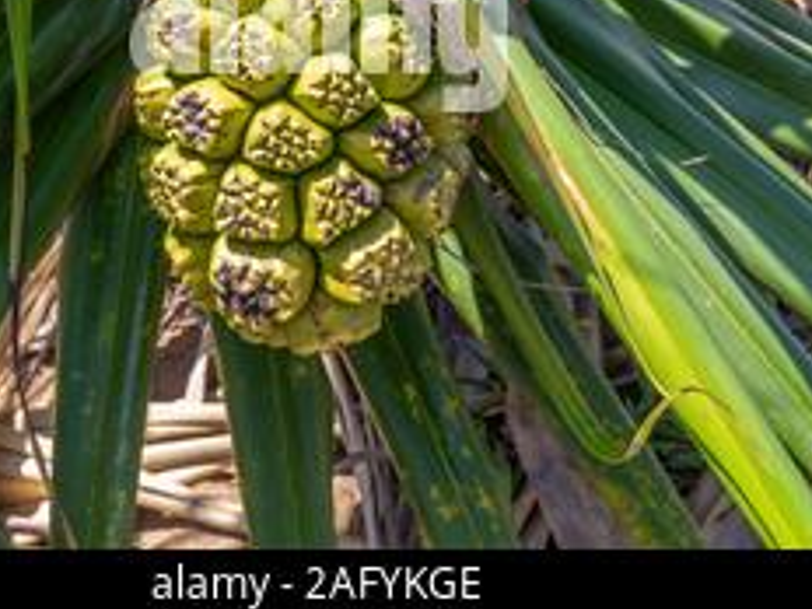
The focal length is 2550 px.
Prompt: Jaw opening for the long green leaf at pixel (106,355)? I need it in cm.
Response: 4.6

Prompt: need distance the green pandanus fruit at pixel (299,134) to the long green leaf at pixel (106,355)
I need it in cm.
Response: 22.7

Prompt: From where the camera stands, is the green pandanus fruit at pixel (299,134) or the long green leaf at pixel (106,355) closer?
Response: green pandanus fruit

